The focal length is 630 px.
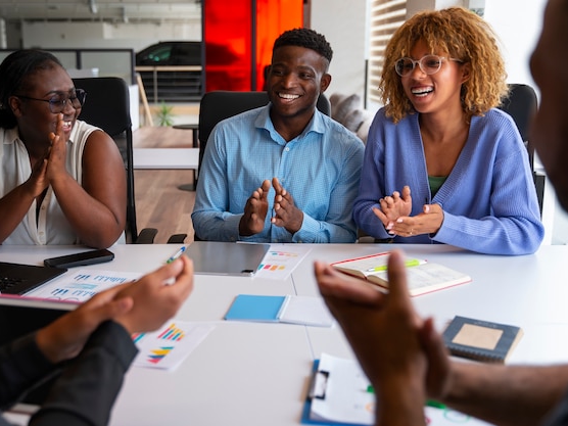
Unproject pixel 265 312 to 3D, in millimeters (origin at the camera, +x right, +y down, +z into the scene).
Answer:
(-45, 233, 1488)

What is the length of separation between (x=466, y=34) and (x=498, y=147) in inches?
15.6

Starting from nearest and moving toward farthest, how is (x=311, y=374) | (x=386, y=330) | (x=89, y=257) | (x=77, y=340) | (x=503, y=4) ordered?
(x=386, y=330) < (x=77, y=340) < (x=311, y=374) < (x=89, y=257) < (x=503, y=4)

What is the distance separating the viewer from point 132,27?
2378 centimetres

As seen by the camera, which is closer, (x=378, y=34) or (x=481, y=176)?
(x=481, y=176)

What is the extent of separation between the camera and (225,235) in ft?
7.30

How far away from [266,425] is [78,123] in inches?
57.6

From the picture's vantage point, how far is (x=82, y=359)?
851 millimetres

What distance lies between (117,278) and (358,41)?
571 centimetres

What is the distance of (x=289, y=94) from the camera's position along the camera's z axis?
227 cm

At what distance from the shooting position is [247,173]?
232cm

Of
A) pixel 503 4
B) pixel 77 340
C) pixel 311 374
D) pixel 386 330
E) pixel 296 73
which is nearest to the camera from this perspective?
pixel 386 330

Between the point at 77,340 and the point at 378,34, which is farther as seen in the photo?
the point at 378,34

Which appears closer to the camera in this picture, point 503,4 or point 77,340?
point 77,340

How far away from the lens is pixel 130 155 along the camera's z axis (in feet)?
9.07

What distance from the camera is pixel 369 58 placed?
7.40 m

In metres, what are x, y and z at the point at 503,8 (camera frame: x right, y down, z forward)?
(1.36, -1.27, 3.92)

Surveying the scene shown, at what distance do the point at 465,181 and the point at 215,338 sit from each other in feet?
3.69

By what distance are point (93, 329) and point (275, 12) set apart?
6717 mm

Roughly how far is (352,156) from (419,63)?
1.39 ft

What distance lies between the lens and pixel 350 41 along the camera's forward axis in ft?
22.7

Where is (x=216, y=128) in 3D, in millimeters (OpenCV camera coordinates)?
(-258, -322, 2396)

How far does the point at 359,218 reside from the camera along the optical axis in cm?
220
